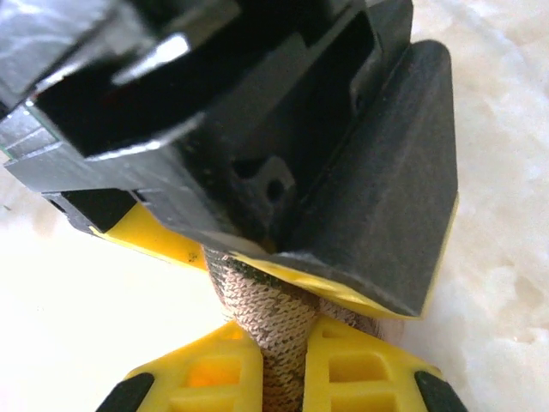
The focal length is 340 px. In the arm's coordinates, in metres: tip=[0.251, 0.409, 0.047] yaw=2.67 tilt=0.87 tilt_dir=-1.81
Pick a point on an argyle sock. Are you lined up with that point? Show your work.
Argyle sock: at (280, 330)
Spot straight below the gripper: (302, 340)
Offset right in the picture ≈ 0.006 m (measured parallel to the ground, though from here the point appears left of the landing spot)
Offset up in the picture ≈ 0.001 m
Picture right, in the arm's axes = (cos(yaw), sin(yaw)) = (cos(2.67), sin(2.67)) = (-0.891, 0.454)
Picture up, in the arm's axes = (-sin(yaw), cos(yaw)) = (-0.454, -0.891)
Move = offset right × picture right + offset up × picture up = 0.006 × (-0.891, 0.454) + 0.001 × (-0.454, -0.891) = (-0.006, 0.002) m
New position = tip + move = (0.251, 0.409) + (-0.006, 0.002) = (0.245, 0.411) m
Length of the move = √((-0.006)² + 0.002²) = 0.006 m
Lined up (within 0.02 m)? 0.006 < 0.02, so yes
